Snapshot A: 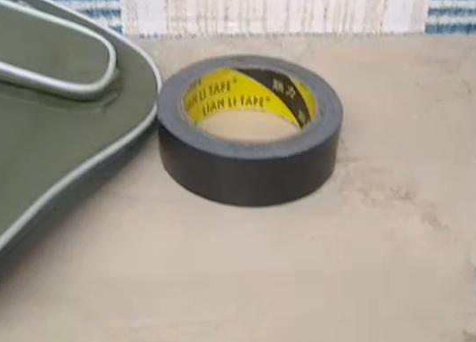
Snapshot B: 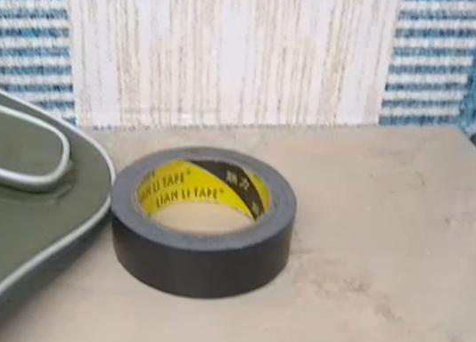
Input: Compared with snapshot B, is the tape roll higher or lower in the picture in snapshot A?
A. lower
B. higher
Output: B
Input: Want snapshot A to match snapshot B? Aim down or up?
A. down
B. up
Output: B
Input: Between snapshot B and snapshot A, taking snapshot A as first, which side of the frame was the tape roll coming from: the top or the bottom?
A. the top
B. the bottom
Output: A
